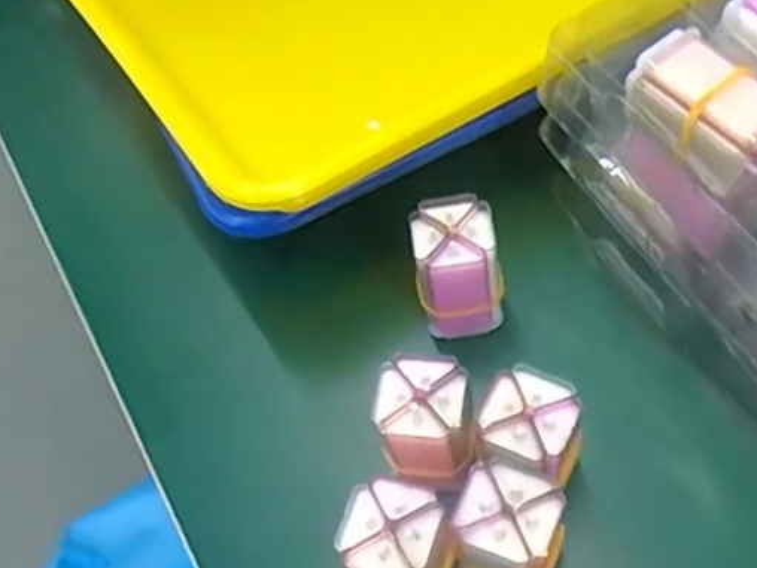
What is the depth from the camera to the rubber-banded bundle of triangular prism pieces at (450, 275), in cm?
36.2
